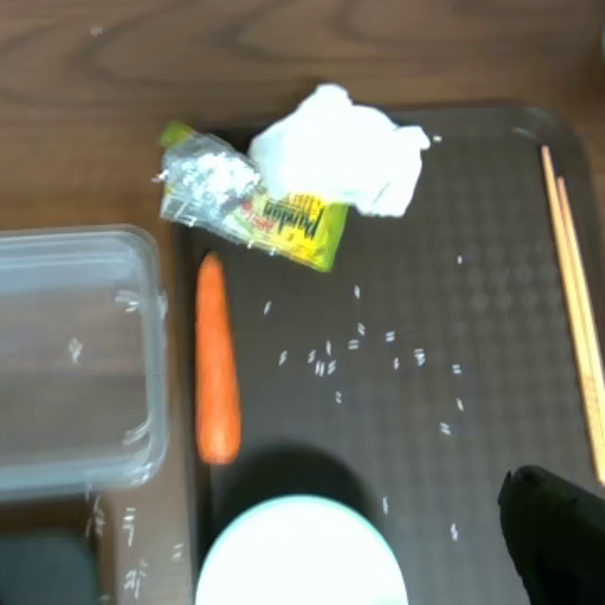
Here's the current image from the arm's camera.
Should the robot move its gripper left or right to get away from the white tissue?
[1] right
[2] left
2
To place the white tissue at the carrot, which direction across the image would it travel, left or right?
[1] right
[2] left
2
